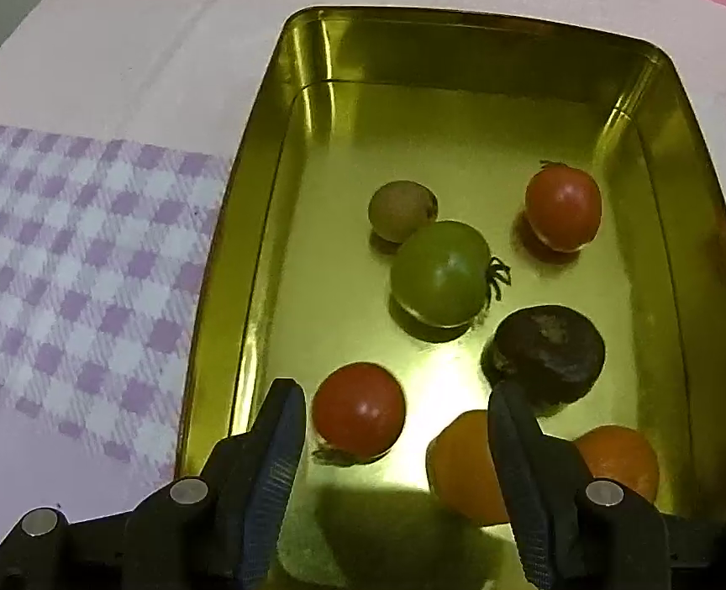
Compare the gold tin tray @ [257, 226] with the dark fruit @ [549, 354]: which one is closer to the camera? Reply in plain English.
The dark fruit, it seems.

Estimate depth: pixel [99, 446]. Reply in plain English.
Approximately 17.6 centimeters.

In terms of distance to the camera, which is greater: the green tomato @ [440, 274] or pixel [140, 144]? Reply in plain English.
That would be pixel [140, 144].

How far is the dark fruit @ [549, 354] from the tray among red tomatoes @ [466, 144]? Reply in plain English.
roughly 11.0 centimeters

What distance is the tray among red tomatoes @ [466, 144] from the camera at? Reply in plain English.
Depth: 22.2 centimeters.

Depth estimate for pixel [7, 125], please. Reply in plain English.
I'd say 24.6 centimeters.

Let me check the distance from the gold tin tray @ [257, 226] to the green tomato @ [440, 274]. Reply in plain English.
About 7.4 centimeters apart.

